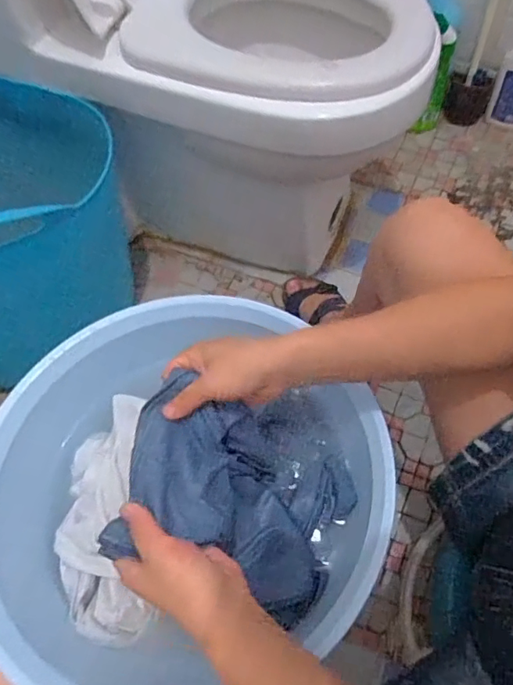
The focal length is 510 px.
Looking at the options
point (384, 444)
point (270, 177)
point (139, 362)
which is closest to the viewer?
point (384, 444)

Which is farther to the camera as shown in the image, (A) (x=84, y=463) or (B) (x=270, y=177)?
(B) (x=270, y=177)

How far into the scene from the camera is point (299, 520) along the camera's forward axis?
0.525m

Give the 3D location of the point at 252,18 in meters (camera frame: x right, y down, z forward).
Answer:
(0.000, -0.508, 0.809)

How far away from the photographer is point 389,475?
0.461 meters

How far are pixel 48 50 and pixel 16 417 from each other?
478 mm

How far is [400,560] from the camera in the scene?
721 millimetres

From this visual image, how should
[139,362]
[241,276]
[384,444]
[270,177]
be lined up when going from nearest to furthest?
[384,444] → [139,362] → [270,177] → [241,276]

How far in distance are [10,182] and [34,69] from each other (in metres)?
0.232

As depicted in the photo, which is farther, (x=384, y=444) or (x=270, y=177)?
(x=270, y=177)

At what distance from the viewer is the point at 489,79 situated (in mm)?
1099

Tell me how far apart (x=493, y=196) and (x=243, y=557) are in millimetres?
905

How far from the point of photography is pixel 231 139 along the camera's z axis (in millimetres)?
670

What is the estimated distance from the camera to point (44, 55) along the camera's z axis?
69.8cm

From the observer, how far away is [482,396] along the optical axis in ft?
1.475

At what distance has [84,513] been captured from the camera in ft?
1.784

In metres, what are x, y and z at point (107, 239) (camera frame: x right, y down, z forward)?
(-0.255, -0.181, 0.942)

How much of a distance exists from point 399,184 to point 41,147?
2.214 feet

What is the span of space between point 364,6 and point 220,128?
298 millimetres

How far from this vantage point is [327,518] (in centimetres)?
52.1

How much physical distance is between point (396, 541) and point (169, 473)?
44.9 cm

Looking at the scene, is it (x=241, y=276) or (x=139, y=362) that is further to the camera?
(x=241, y=276)

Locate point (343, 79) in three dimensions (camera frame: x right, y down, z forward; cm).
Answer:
(10.9, -31.4, 60.2)
